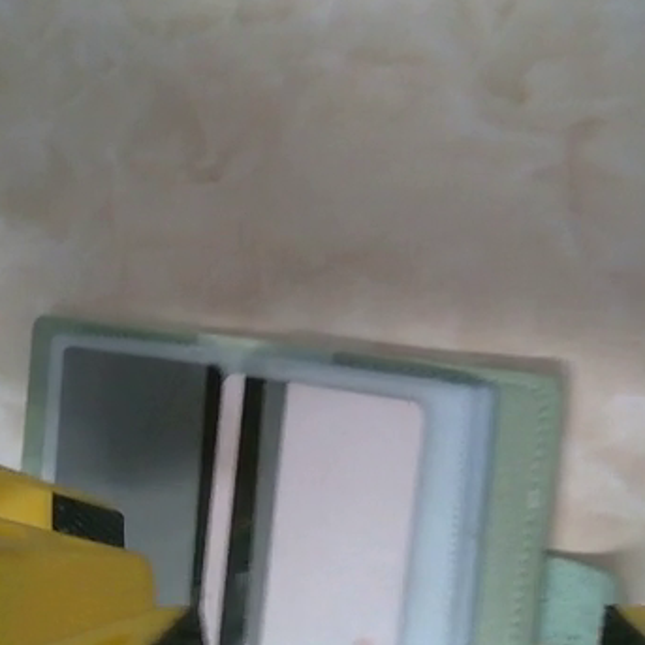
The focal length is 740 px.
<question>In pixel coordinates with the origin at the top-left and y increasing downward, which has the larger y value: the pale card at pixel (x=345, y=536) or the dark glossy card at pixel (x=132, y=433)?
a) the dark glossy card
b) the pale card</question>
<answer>b</answer>
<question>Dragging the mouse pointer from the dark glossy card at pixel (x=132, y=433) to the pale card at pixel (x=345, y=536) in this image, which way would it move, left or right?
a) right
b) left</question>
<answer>a</answer>
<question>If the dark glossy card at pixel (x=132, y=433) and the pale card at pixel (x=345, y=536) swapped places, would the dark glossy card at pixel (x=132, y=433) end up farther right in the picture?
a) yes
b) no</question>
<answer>a</answer>
